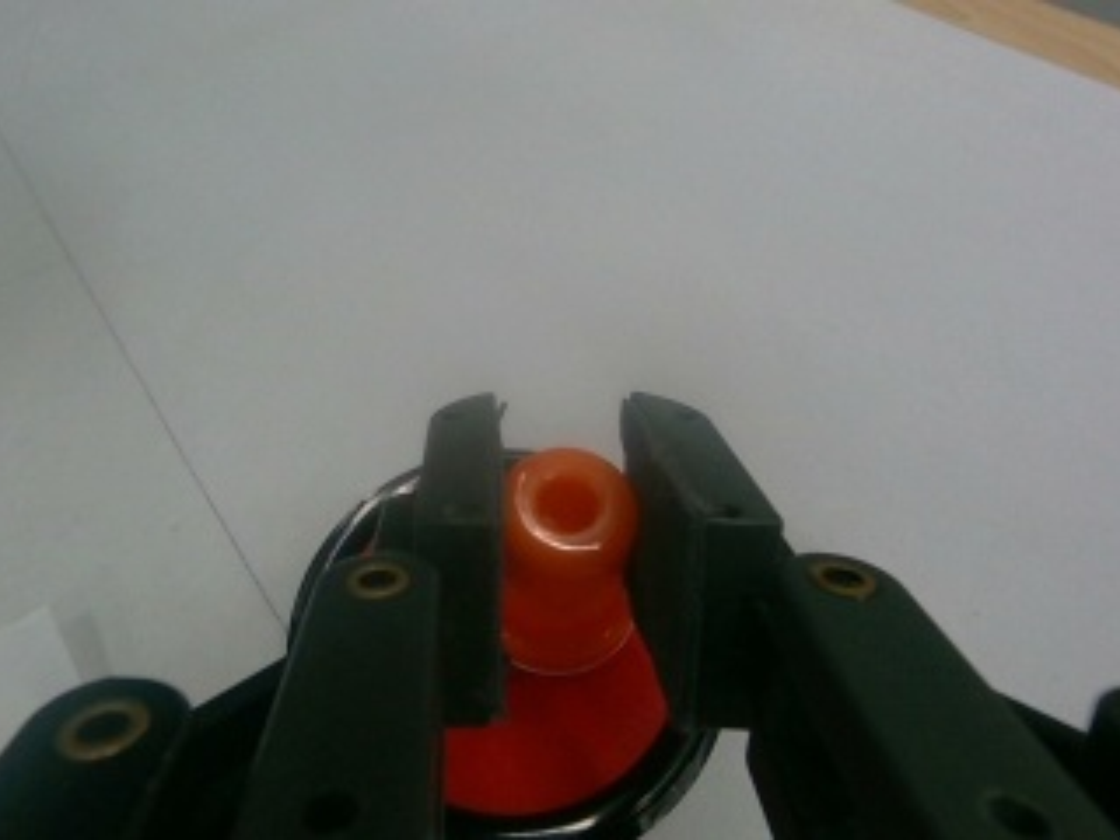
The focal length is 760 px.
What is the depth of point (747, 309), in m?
0.181
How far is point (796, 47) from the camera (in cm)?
26.3
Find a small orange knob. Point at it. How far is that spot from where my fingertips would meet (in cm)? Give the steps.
Where the fingertips would meet: pixel (555, 463), depth ≈ 11.2 cm
Small orange knob: pixel (572, 502), depth ≈ 9.3 cm
Ahead = object depth - fingertip depth = 9.3 - 11.2 = -1.9 cm
Right of the fingertips ≈ 0.1 cm
Down from the fingertips ≈ 0.4 cm
Straight-line distance = sqrt(ahead^2 + right^2 + down^2) = sqrt((-1.9)^2 + 0.1^2 + 0.4^2) = 1.9 cm
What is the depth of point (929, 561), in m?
0.139
